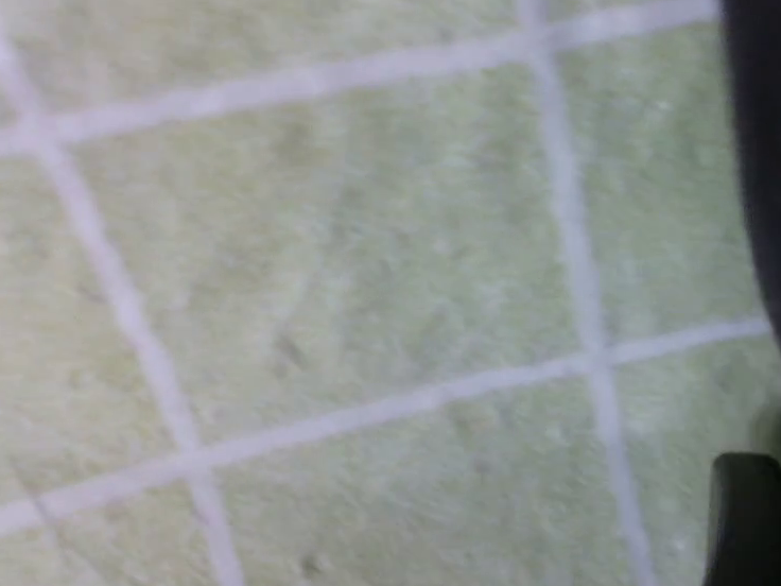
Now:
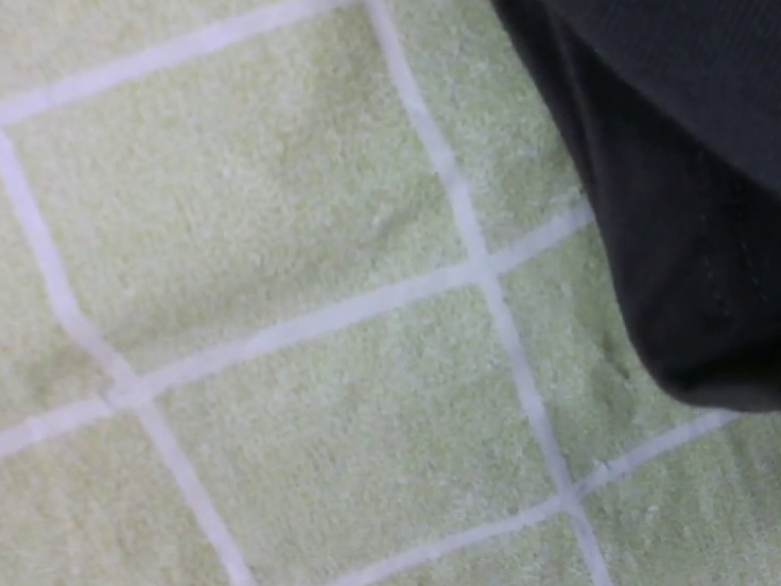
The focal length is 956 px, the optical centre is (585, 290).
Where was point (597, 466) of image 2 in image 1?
[599, 17]
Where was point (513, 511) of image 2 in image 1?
[454, 54]
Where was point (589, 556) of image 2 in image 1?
[557, 159]
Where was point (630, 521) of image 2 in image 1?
[629, 122]
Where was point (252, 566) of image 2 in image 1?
[24, 32]
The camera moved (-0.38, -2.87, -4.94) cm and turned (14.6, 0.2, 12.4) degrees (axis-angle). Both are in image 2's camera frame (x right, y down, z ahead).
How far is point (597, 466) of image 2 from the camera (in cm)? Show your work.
In image 1: (599, 17)
Lens distortion: small
Without the rotation = (599, 17) rotated by (-14.6, -0.2, -12.4) degrees = (564, 269)
Shift in y = 269 − 466 = -197 px
Pixels from centre = 269 − 290 = -21 px
Depth = (focal length × move down − pixels from centre × move ahead) ÷ shift = (956 × (-2.87) − (-21) × (-4.94)) ÷ (-197) = (-2743.72 − 103.74) ÷ (-197) = -2847.46 ÷ (-197) = 14.5 cm
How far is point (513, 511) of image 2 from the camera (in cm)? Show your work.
In image 1: (454, 54)
Lens distortion: small
Without the rotation = (454, 54) rotated by (-14.6, -0.2, -12.4) degrees = (433, 333)
Shift in y = 333 − 511 = -178 px
Pixels from centre = 333 − 290 = 43 px
Depth = (focal length × move down − pixels from centre × move ahead) ÷ shift = (956 × (-2.87) − 43 × (-4.94)) ÷ (-178) = (-2743.72 − (-212.42)) ÷ (-178) = -2531.3 ÷ (-178) = 14.2 cm
